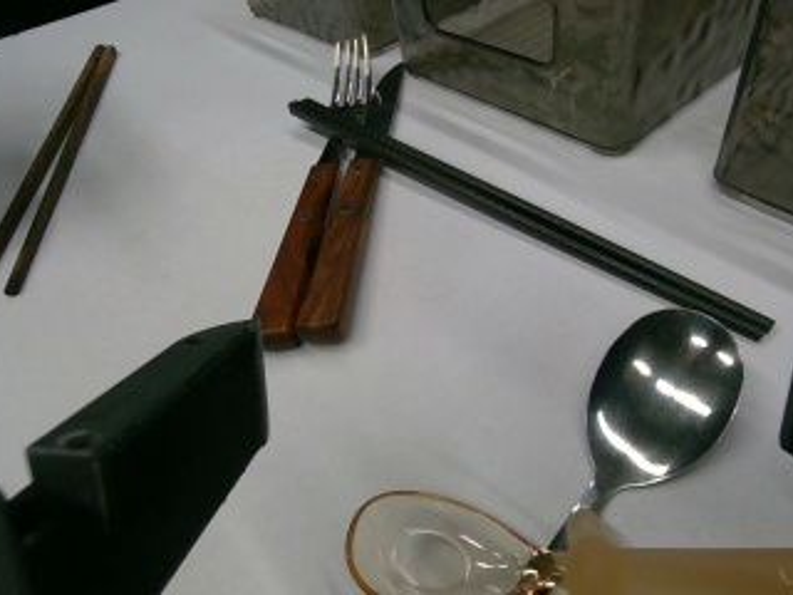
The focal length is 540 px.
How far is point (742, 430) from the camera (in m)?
0.144
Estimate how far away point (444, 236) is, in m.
0.211
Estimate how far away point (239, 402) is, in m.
0.077
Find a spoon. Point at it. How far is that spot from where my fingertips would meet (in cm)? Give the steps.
Where the fingertips would meet: pixel (510, 329), depth ≈ 11.2 cm
Spoon: pixel (655, 402), depth ≈ 14.2 cm
Forward = object depth − fingertip depth = 14.2 − 11.2 = 3.0 cm
Right of the fingertips ≈ 4.1 cm
Down from the fingertips ≈ 2.1 cm
Total distance = √(forward² + right² + down²) = √(3.0² + 4.1² + 2.1²) = 5.5 cm
